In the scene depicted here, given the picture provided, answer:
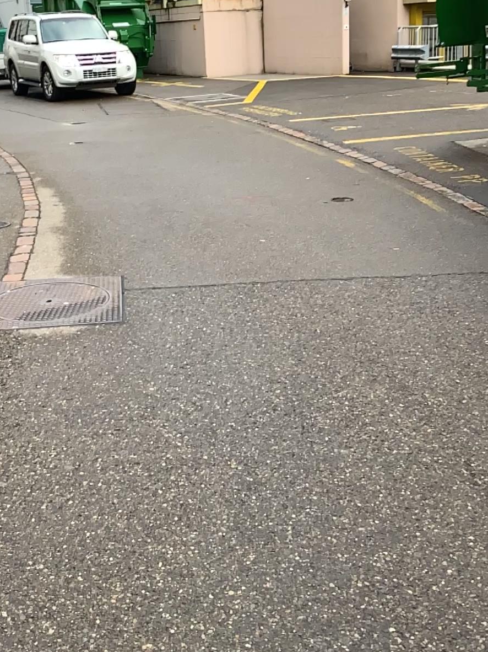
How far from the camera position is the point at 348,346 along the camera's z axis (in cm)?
418

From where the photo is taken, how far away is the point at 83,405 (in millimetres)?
3630

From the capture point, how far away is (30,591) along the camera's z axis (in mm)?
2525

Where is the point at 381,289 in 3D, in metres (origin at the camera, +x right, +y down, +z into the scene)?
(0.76, -0.21, 4.91)

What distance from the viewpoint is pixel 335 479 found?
3084 mm

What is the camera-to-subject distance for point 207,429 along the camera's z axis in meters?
3.43

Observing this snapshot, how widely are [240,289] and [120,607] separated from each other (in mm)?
2647

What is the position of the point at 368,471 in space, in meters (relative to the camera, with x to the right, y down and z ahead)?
(0.43, 0.50, 3.13)

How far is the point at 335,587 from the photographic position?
2.53 metres

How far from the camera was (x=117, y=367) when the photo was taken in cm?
397

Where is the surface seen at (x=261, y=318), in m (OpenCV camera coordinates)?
(0.09, -0.04, 4.51)

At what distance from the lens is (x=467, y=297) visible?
15.9ft

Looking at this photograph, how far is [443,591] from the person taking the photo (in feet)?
8.25
